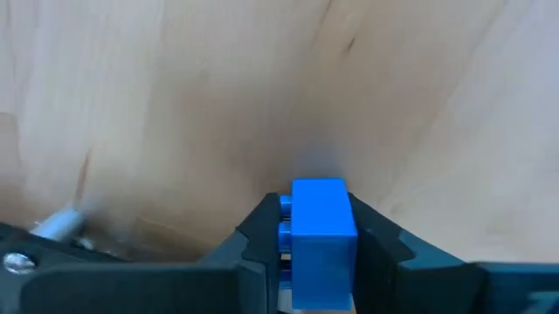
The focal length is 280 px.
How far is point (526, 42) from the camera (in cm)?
8.5
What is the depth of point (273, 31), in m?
0.086
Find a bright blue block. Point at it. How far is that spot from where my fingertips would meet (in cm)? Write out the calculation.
Where the fingertips would meet: at (308, 209), depth ≈ 11.0 cm
Bright blue block: at (322, 235), depth ≈ 7.7 cm
Forward = object depth − fingertip depth = 7.7 − 11.0 = -3.3 cm
Right of the fingertips ≈ 0.1 cm
Down from the fingertips ≈ 0.2 cm
Distance = √(forward² + right² + down²) = √((-3.3)² + 0.1² + 0.2²) = 3.3 cm
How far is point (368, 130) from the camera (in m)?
0.099
